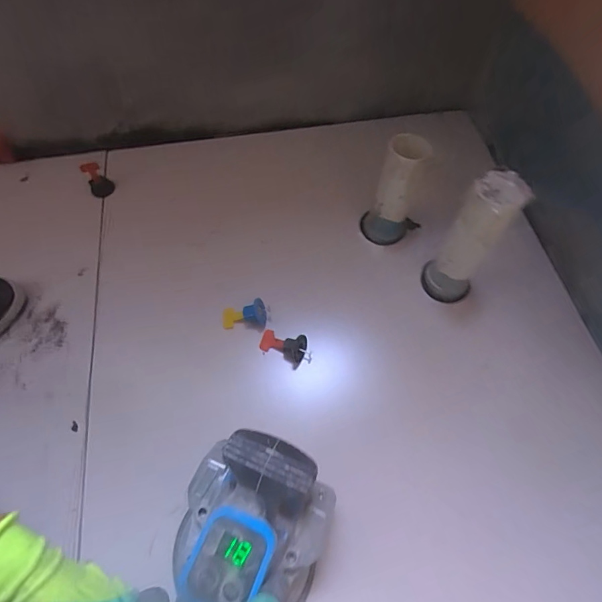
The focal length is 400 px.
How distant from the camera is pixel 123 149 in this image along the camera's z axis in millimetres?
613

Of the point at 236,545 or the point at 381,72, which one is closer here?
the point at 236,545

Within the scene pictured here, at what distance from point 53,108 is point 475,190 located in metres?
0.534

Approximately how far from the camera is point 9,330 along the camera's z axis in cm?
48.7

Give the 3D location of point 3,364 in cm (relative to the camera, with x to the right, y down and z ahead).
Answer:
(-35.2, 7.5, 46.9)

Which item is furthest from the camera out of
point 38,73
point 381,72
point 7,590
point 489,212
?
point 381,72

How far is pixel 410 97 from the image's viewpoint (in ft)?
2.159

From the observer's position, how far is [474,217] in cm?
40.1

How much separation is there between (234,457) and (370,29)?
527mm

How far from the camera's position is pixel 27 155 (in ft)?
1.965

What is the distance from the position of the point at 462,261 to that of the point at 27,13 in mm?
470

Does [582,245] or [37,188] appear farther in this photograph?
[37,188]

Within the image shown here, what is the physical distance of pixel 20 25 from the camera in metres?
0.349

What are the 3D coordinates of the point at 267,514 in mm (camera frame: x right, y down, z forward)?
(-27, 170, 316)

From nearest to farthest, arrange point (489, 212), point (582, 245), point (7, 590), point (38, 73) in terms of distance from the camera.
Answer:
point (7, 590) → point (489, 212) → point (38, 73) → point (582, 245)

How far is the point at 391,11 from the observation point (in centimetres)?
49.8

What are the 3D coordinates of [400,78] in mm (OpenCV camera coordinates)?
(155, -346, 617)

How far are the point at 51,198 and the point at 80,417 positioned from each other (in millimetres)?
361

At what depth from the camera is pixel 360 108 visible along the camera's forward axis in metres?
0.652

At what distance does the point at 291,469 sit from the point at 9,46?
1.551ft

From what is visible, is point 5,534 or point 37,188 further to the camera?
point 37,188

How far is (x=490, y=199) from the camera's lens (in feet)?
1.238

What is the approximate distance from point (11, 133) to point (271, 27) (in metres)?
0.381
